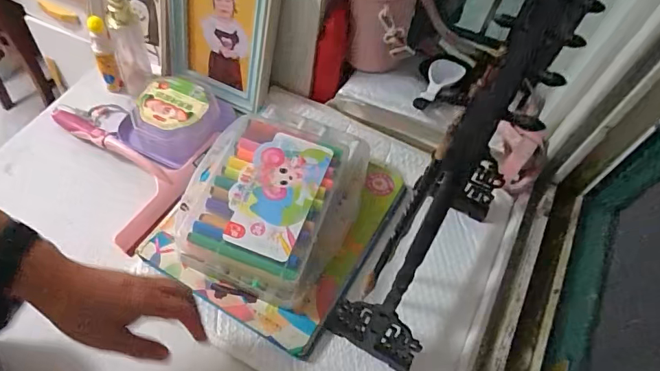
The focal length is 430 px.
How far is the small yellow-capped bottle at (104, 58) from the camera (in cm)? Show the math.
Opposite edges: (91, 14), (115, 93)
Real span ~ 12.0 cm
Span in pixels = sqrt((115 - 91)**2 + (93 - 14)**2) = 83 px
Depth = focal length * real span / span in pixels = 430 * 12.0 / 83 = 62.2 cm
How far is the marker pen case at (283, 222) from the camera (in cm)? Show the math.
Opposite edges: (305, 117), (234, 288)
Real span ~ 22.9 cm
Span in pixels = sqrt((305 - 234)**2 + (288 - 117)**2) = 185 px
Depth = focal length * real span / span in pixels = 430 * 22.9 / 185 = 53.2 cm
